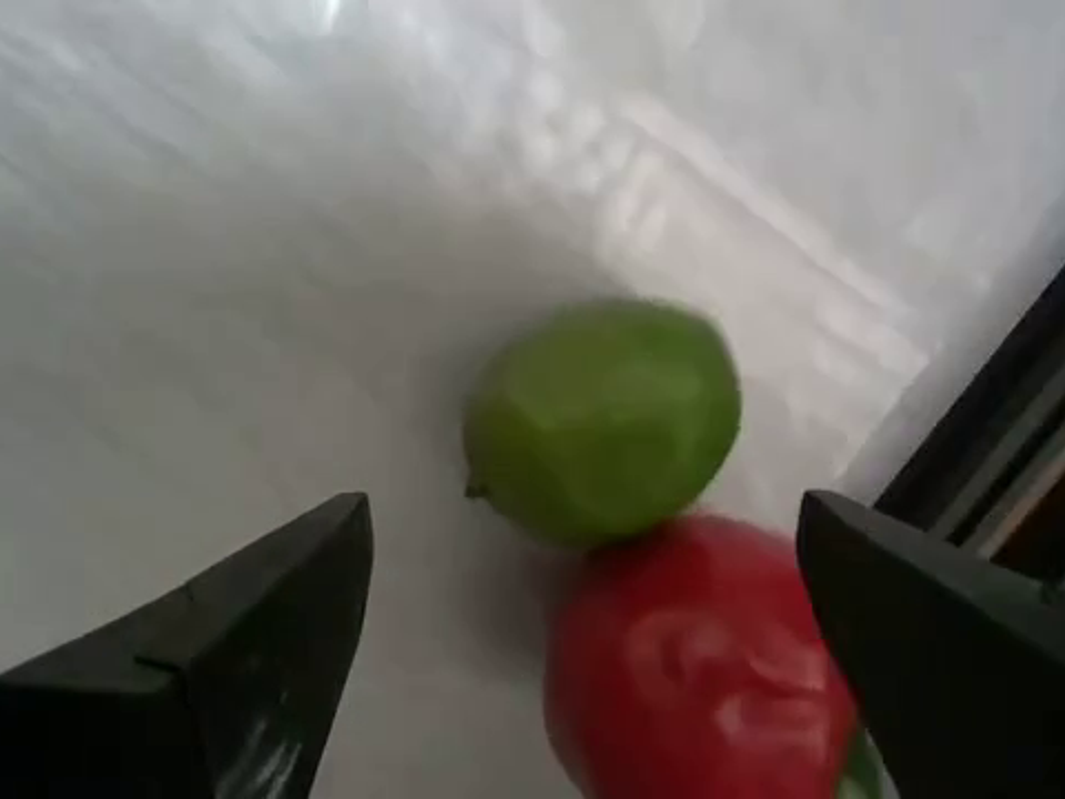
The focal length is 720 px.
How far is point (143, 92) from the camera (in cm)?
12.6
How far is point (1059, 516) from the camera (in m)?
0.20
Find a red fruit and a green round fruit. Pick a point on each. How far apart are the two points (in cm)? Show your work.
Red fruit: pixel (702, 664), depth ~ 12.6 cm
Green round fruit: pixel (604, 422), depth ~ 13.0 cm
Offset in the image plane ~ 4.6 cm
Depth offset = 13.0 - 12.6 = 0.4 cm
Distance = sqrt(offset in the image plane**2 + depth offset**2) = sqrt(4.6**2 + 0.4**2) = 4.6 cm
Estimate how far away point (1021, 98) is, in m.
0.17
